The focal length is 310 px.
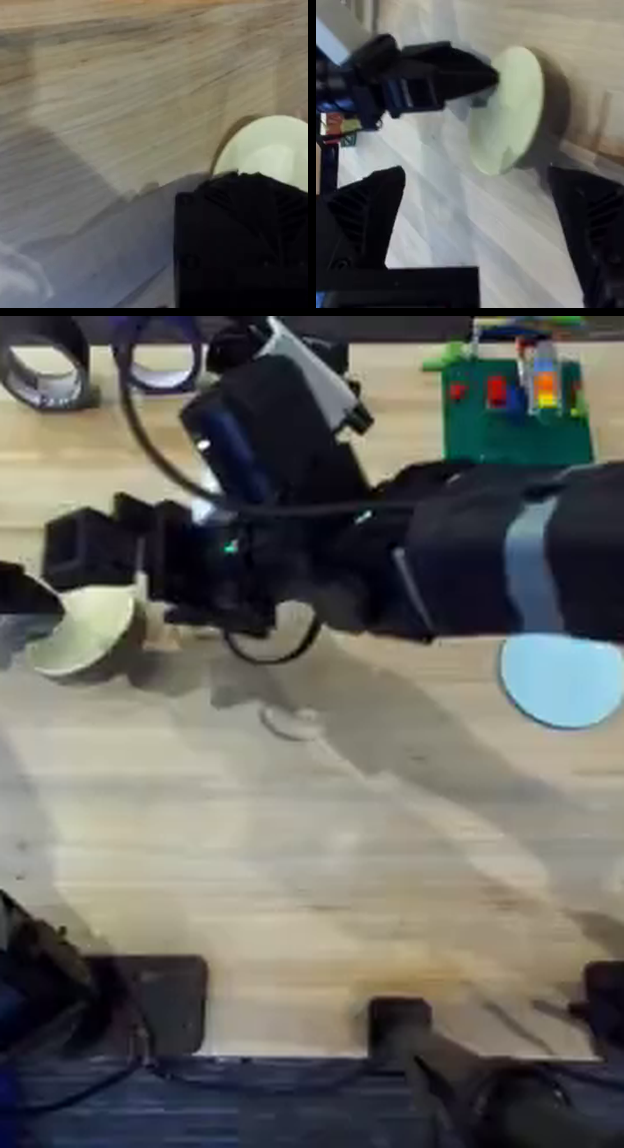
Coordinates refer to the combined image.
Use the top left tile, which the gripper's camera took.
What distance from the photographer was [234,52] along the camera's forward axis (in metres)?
0.21

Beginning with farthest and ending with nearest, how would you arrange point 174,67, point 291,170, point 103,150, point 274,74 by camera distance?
1. point 274,74
2. point 291,170
3. point 174,67
4. point 103,150

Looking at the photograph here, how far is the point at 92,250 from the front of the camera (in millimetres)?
150

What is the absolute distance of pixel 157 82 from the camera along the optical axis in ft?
0.55

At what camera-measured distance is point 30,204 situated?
5.14 inches

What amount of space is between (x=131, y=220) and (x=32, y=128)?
0.07 m

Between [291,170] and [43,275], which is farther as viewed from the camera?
[291,170]

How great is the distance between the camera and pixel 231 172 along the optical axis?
20.2 centimetres

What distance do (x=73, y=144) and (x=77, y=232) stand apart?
0.133 feet

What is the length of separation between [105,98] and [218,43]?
0.09 meters

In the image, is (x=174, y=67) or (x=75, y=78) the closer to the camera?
(x=75, y=78)

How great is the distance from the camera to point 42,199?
0.438ft

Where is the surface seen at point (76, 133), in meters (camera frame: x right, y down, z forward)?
(-0.035, -0.009, 0.141)

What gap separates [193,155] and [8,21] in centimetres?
11.6

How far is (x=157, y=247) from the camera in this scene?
17.6 cm

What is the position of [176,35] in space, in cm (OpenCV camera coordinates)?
(1.3, -6.6, 17.4)

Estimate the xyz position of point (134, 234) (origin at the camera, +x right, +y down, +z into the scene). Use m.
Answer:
(-0.010, 0.043, 0.165)

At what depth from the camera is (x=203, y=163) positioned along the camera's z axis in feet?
0.64

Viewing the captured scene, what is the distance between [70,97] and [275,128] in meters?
0.13

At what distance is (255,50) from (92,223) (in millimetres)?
165

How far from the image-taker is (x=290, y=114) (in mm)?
260

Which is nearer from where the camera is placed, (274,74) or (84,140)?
(84,140)

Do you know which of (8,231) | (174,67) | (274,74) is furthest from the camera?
(274,74)
